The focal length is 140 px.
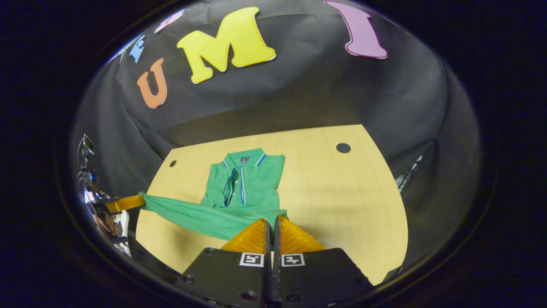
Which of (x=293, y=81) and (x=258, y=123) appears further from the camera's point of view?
(x=258, y=123)

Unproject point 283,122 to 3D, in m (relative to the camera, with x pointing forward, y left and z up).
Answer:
(0.541, -0.039, 0.164)

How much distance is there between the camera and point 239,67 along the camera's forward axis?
0.344 metres

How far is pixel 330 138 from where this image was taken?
516 mm

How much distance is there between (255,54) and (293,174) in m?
0.452

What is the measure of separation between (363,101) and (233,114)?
1.673 feet

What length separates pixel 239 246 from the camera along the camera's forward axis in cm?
7.9

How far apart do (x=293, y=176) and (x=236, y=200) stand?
0.651 ft

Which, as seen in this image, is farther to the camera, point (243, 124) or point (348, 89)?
point (243, 124)

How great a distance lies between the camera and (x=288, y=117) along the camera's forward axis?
1.693ft

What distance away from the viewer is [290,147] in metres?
0.527

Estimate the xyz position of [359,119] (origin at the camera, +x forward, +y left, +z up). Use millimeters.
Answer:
(481, -359, 185)

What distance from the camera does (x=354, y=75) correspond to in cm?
30.4

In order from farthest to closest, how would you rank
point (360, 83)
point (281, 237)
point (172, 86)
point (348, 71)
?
point (172, 86) → point (360, 83) → point (348, 71) → point (281, 237)

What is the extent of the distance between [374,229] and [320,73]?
1.727 ft

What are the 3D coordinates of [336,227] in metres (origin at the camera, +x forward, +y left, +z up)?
(0.279, -0.155, -0.198)

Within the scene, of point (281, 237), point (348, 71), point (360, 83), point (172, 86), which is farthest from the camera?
point (172, 86)

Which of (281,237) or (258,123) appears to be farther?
(258,123)

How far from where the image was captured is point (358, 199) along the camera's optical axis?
0.314m

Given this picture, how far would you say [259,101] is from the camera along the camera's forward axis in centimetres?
45.0

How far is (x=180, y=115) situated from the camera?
51.9 cm

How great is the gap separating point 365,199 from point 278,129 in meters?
0.453

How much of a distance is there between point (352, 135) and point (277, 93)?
0.352 meters
